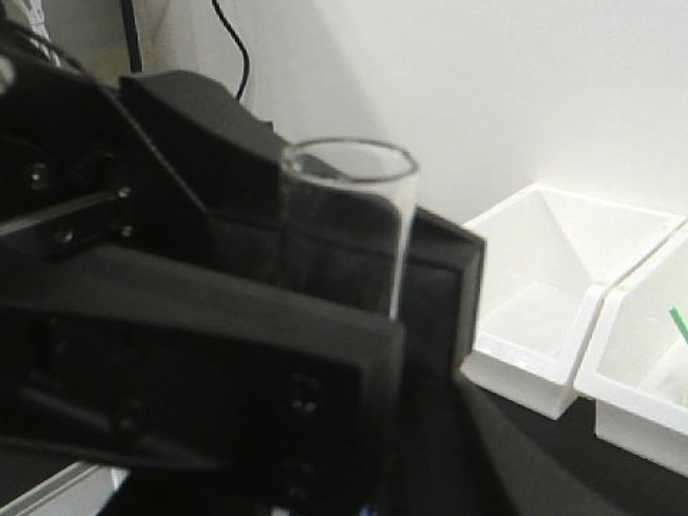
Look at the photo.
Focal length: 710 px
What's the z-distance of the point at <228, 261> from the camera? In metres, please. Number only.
0.131
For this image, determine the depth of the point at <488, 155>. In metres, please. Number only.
0.804
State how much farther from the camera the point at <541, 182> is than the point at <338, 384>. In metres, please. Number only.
0.697
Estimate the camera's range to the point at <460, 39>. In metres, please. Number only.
0.778
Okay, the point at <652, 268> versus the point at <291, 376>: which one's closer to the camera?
point at <291, 376>
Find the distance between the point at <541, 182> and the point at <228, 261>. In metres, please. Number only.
0.687
